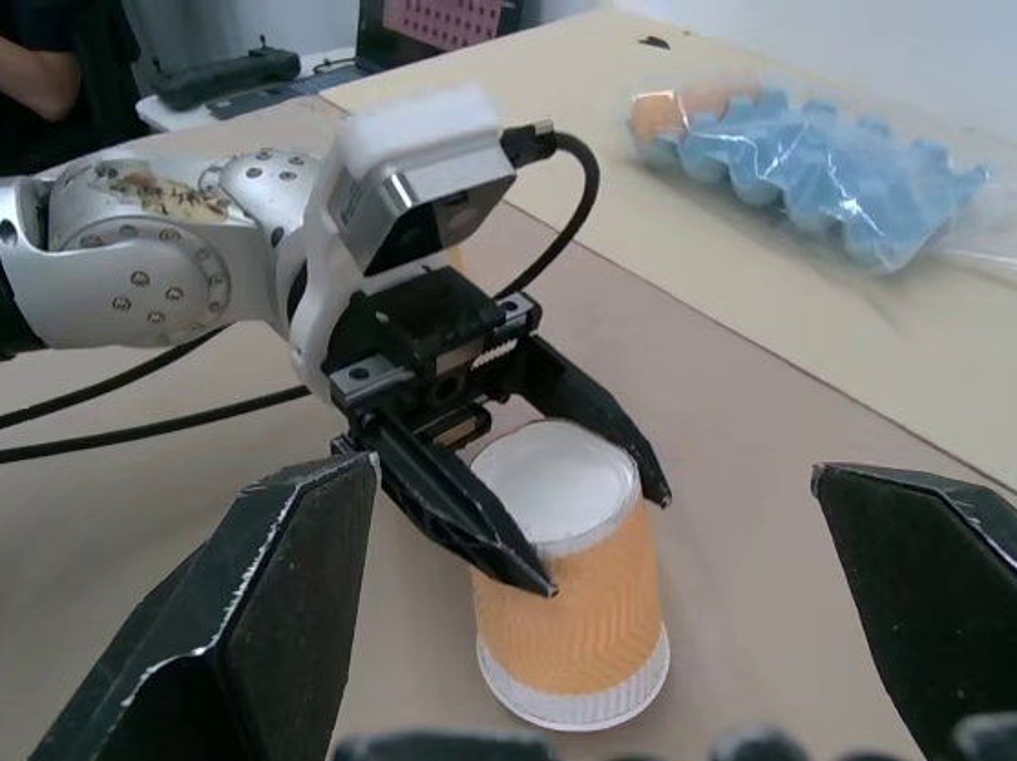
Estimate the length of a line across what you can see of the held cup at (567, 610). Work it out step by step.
Physical size ≈ 10.8 cm
Edges: (539, 421), (585, 731)
Size in pixels = √((585 − 539)² + (731 − 421)²) = 313 px
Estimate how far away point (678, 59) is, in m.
0.737
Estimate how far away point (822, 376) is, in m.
0.400
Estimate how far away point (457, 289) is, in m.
0.244
